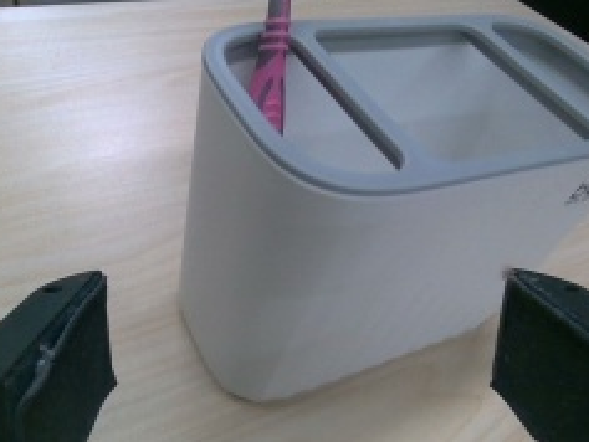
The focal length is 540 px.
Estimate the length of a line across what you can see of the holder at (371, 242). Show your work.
Actual size ≈ 17.1 cm
Edge pixels: (192, 340), (503, 15)
Apparent size = √((503 − 192)² + (340 − 15)²) = 450 px
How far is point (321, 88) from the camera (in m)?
0.16
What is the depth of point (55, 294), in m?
0.09
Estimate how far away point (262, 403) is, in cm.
20.6
